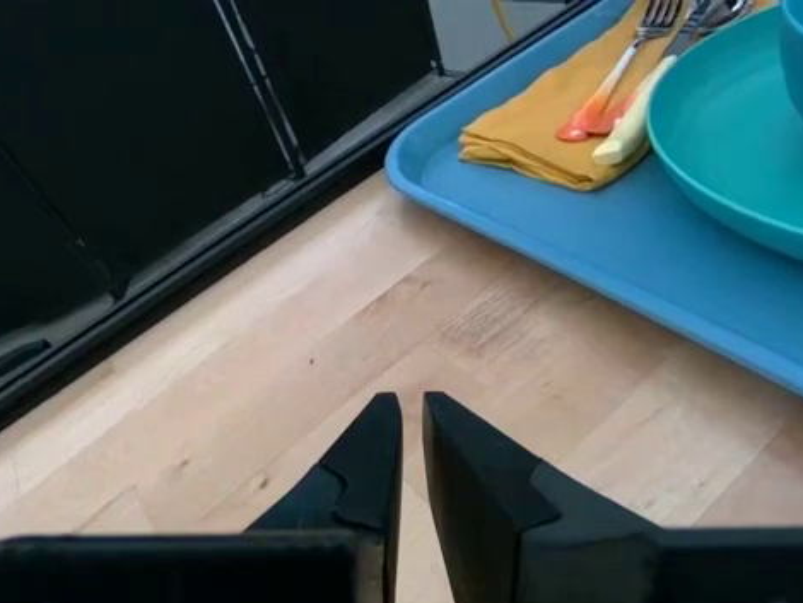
**Question:** Is rightward gripper motion going to take it away from the yellow-orange napkin at <509, 139>?
**Answer:** No

**Question:** Spatially speaking, is the gripper on the right-hand side of the yellow handle at <624, 142>?
**Answer:** No

**Question:** In the camera frame, which vertical direction should the end effector take to move away from the yellow-orange napkin at <509, 139>: up or down?
**Answer:** down

